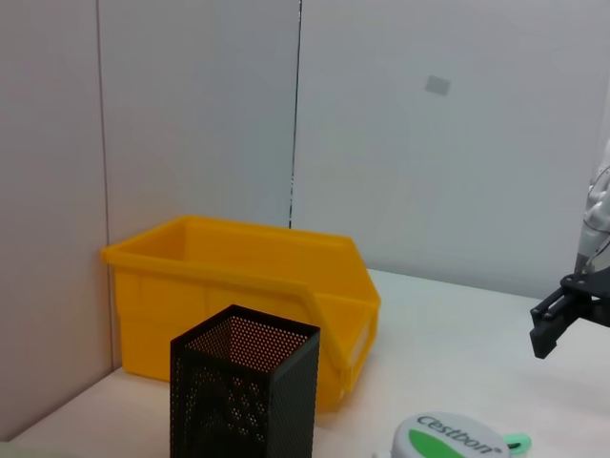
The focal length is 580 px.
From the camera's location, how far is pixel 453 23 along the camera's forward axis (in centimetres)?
75.3

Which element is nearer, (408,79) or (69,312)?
(69,312)

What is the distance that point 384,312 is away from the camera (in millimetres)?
697

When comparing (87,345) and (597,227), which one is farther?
(597,227)

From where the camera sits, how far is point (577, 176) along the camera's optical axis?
2.463 feet

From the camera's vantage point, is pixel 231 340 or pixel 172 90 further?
pixel 172 90

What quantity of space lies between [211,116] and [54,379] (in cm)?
31.2

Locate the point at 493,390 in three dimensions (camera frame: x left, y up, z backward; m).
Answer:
(-0.178, -0.146, -0.536)

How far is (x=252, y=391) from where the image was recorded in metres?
0.335

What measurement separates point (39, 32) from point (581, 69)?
615mm

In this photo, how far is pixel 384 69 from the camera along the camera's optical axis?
793mm

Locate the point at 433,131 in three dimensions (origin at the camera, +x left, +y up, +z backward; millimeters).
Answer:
(-184, 137, -793)

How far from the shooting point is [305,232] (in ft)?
1.891

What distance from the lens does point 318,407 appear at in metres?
0.493

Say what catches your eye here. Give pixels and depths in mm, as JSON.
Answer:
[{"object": "trash can", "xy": [239, 287], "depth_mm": 457}]

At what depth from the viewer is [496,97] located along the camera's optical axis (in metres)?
0.759

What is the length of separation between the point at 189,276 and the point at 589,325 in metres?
0.484

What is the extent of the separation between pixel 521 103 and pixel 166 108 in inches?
17.99
